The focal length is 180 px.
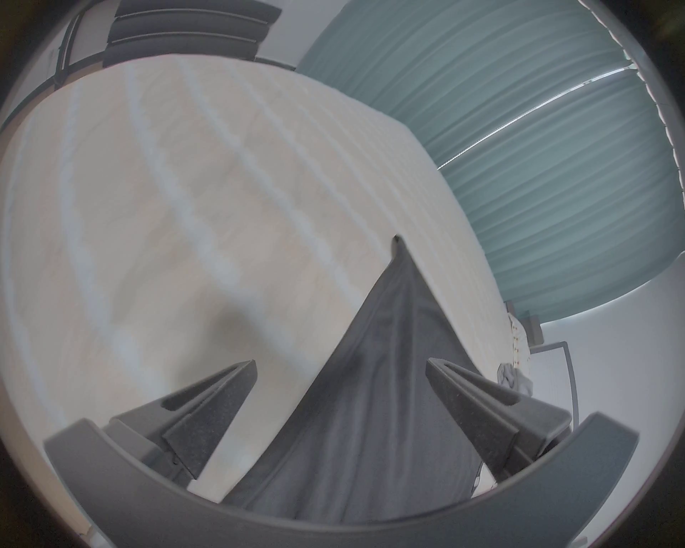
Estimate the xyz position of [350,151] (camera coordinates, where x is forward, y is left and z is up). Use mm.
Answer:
(280, -14, 209)

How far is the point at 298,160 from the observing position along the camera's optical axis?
0.628 ft

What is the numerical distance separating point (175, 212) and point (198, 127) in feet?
0.34

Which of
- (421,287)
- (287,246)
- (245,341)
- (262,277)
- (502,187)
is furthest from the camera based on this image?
(502,187)

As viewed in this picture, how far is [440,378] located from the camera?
0.07m

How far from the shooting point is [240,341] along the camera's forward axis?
10.4cm

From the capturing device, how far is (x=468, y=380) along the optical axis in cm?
6.1

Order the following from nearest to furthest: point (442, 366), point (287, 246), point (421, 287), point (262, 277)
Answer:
1. point (442, 366)
2. point (262, 277)
3. point (287, 246)
4. point (421, 287)

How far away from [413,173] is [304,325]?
536 mm

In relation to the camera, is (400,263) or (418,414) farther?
(400,263)

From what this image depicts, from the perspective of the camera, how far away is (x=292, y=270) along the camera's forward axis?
14.4 centimetres

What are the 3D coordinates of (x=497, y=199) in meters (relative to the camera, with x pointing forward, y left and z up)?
(1.027, -1.116, 0.530)

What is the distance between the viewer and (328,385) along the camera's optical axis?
12.1 cm

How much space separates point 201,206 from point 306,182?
0.11 m

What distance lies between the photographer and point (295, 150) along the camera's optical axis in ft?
0.64

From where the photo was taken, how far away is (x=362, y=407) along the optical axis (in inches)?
5.10

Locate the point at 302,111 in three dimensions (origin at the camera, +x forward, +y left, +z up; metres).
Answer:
(0.238, 0.064, 0.263)

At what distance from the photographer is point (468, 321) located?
1.252 ft

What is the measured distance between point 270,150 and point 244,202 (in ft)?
0.27

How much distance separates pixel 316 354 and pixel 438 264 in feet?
1.03

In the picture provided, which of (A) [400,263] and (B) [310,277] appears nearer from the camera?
(B) [310,277]

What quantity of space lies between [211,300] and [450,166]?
5.085 feet

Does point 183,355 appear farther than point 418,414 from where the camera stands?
No
